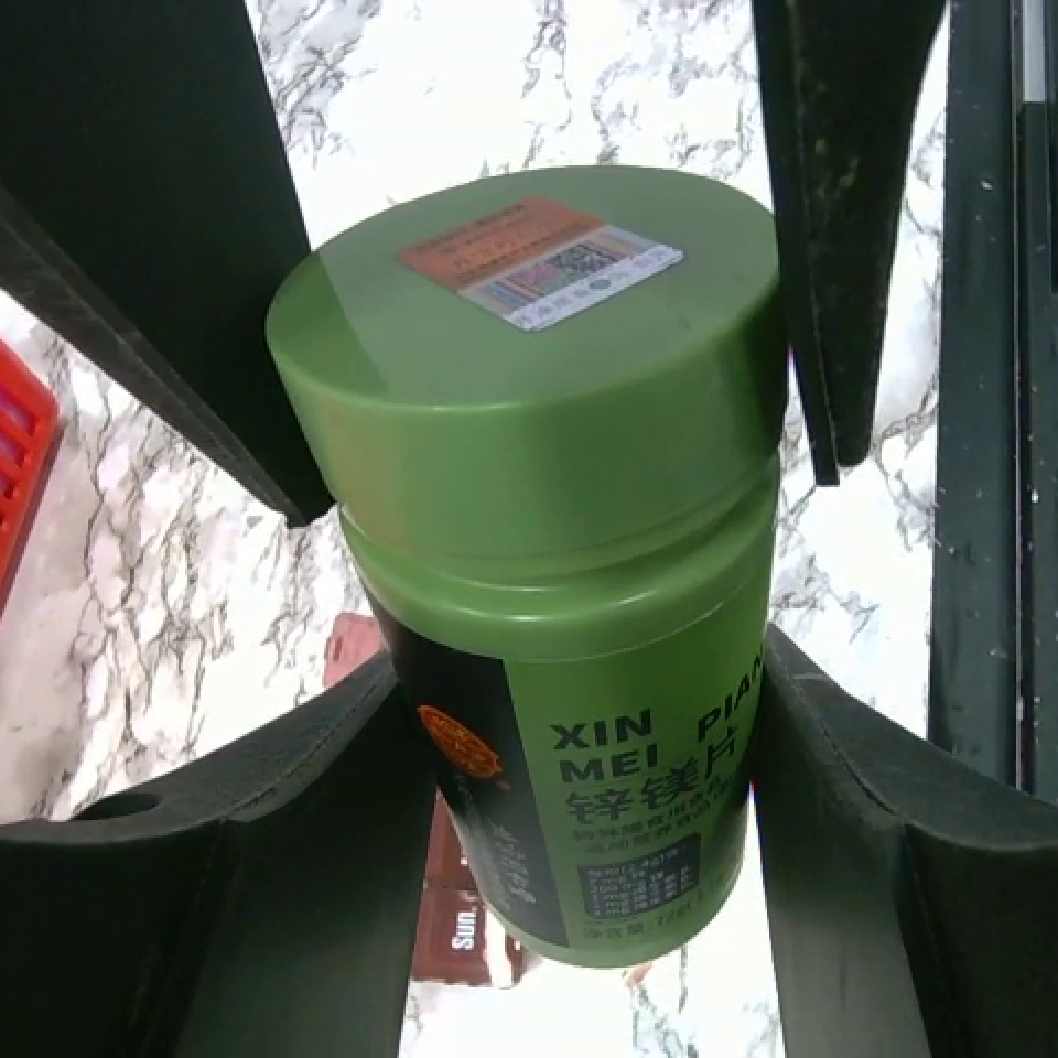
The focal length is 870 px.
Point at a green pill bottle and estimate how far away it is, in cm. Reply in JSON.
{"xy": [532, 362], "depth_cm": 7.0}
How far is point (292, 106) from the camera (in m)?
0.439
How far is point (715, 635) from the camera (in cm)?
9.2
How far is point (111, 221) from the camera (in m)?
0.067
